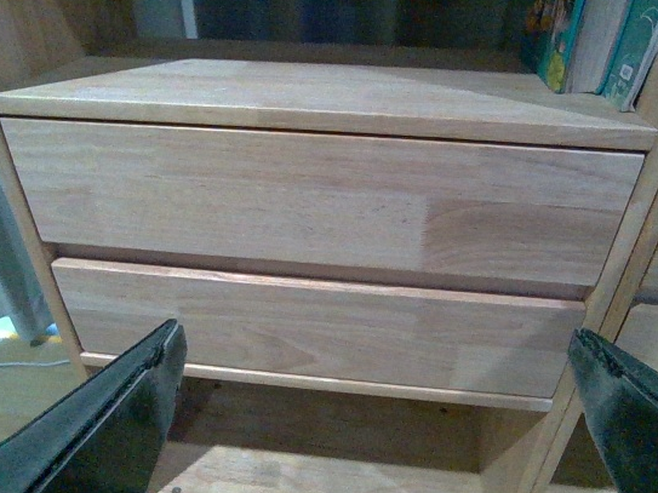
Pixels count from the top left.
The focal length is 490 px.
**How much distance separates the camera from the drawer fronts seen at (310, 202)? Tell me briefly.**
Maybe 0.421 metres.

**How much distance separates the camera from pixel (264, 288)? Tell me briefly.**
Maybe 0.483 metres.

**How much distance separates the camera from pixel (526, 276)? Tell me briefly.**
Maybe 0.438 metres.

**How much distance separates the camera from pixel (156, 126)? Tell me briefly.**
Maybe 0.401 metres.

**How much distance separates the camera from pixel (527, 373)? Tell me briefly.**
Maybe 0.502 metres.

**How much distance separates the camera from pixel (571, 170)? Tell me briefly.**
Maybe 0.377 metres.

**Which has the larger distance to the camera, pixel (137, 359) or pixel (35, 103)? Tell me briefly.**
Pixel (35, 103) is deeper.

